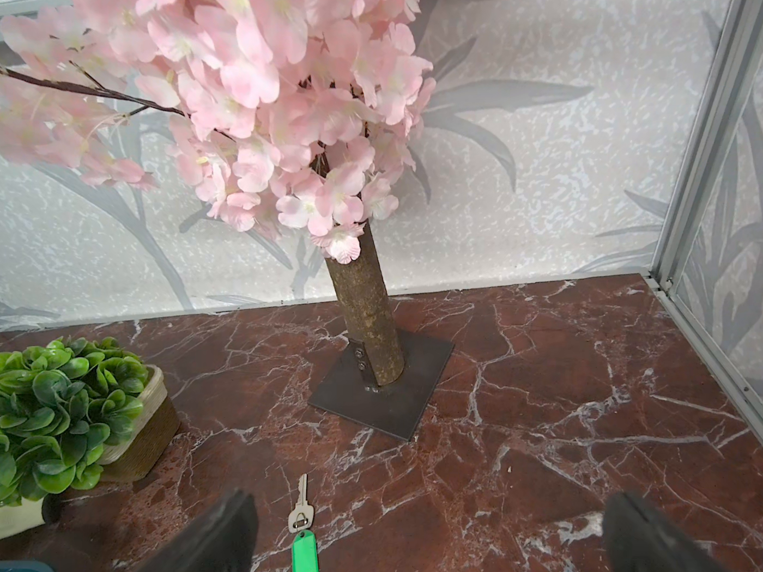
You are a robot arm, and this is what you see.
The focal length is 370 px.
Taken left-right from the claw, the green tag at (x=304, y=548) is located 0.115 meters to the left.
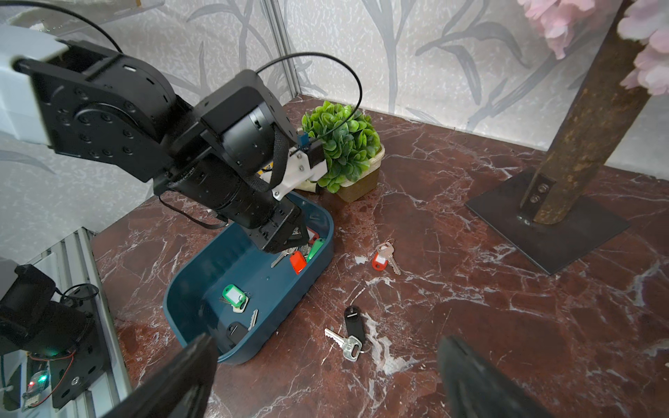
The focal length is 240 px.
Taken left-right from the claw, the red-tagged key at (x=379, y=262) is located 0.079 meters to the right.
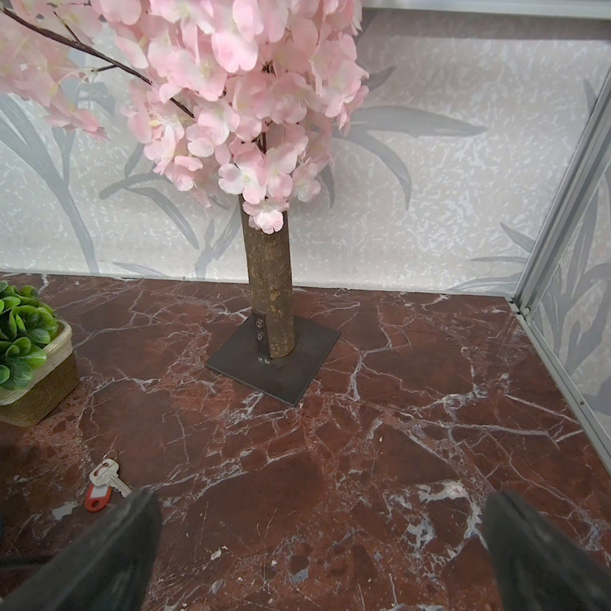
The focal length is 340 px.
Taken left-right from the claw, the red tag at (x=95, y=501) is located 0.222 meters to the left.
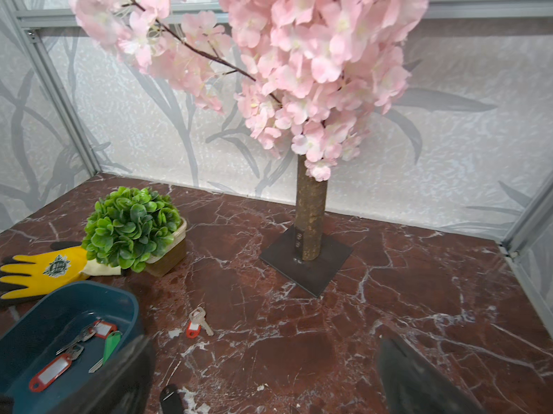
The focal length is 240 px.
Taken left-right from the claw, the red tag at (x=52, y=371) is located 0.307 meters to the left.
